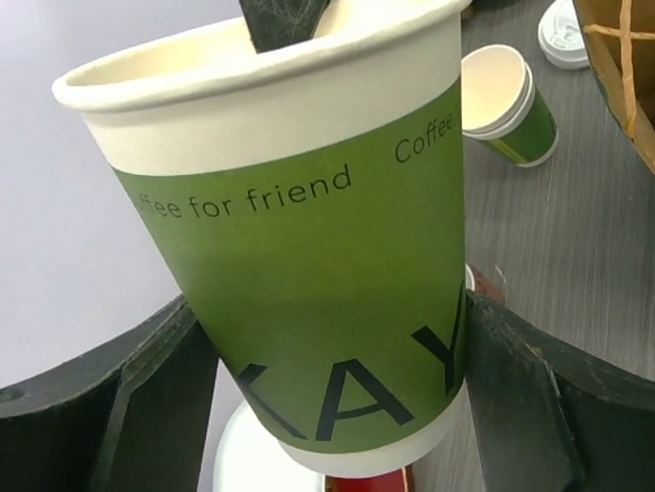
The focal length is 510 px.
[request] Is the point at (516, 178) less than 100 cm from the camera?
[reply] yes
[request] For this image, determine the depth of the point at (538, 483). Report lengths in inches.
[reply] 3.7 in
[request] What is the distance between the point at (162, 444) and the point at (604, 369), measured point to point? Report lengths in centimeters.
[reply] 8.7 cm
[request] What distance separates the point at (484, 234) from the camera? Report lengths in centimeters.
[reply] 57.3 cm
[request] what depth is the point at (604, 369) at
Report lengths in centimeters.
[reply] 8.7 cm
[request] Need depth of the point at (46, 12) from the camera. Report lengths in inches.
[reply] 22.6 in
